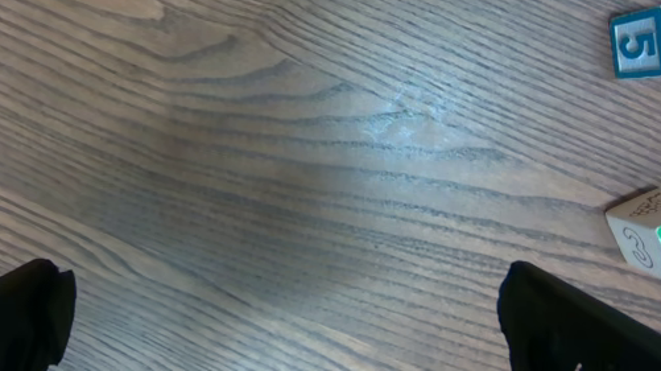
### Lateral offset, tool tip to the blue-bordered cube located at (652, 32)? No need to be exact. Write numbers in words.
right seventeen centimetres

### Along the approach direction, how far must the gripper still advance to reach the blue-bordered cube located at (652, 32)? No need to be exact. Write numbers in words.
eleven centimetres

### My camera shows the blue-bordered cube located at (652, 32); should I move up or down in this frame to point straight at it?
up

